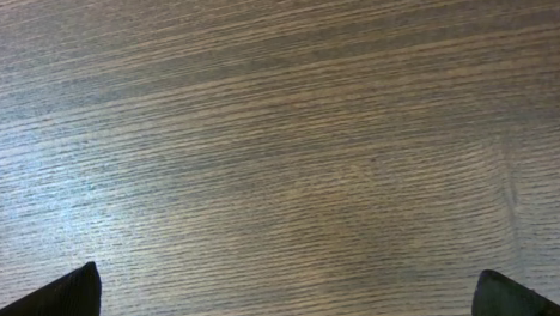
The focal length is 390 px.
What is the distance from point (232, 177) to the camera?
0.567 ft

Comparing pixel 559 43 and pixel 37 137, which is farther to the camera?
pixel 37 137

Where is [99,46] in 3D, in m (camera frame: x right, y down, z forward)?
(-0.085, -0.053, 0.182)

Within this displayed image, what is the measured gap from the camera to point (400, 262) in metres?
0.164

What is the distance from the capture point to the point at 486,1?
0.164 meters

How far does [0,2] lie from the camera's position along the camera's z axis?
189 millimetres

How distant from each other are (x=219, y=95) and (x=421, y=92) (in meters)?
0.089

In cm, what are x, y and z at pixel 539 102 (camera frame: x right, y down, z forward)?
(10.9, -2.4, 16.0)

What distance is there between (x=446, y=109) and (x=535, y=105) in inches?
1.44

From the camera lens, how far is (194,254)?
0.569 feet

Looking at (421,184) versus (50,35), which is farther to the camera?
(50,35)

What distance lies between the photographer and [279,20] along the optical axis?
17.3cm

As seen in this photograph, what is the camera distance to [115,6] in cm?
18.2

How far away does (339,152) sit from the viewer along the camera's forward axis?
0.168 m

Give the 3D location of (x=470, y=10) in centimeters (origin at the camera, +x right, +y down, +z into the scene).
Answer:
(8.3, -6.4, 16.4)

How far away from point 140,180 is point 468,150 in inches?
5.68

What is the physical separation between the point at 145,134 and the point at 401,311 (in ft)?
0.446

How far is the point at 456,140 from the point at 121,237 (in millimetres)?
153

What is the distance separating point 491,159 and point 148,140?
150mm

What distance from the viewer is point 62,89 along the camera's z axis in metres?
0.183
